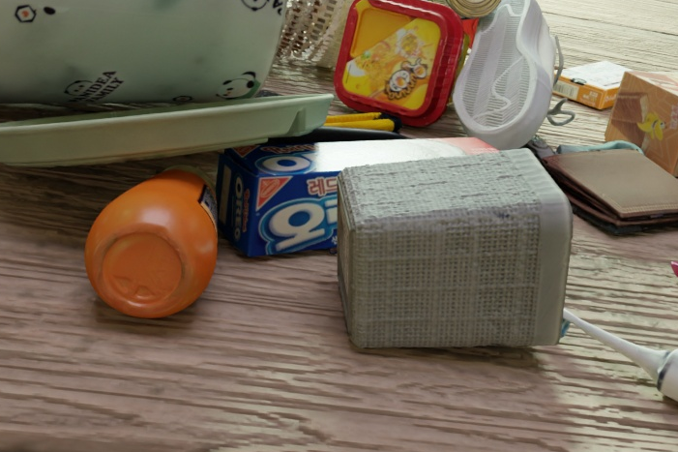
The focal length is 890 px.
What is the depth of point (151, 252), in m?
0.475
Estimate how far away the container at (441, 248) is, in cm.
49.6
